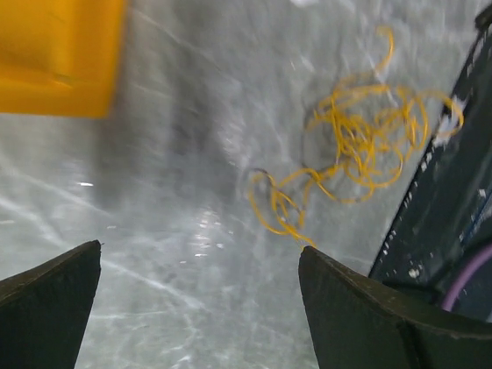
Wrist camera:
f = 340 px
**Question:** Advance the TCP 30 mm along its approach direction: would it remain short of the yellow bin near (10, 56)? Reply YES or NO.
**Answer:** YES

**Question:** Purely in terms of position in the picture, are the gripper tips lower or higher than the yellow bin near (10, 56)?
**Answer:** lower

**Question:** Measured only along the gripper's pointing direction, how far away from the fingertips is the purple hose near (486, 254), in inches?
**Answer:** 2.2

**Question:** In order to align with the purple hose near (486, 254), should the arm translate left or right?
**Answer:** right

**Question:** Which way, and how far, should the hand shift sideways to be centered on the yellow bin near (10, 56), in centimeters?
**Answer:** 9.2 to the left

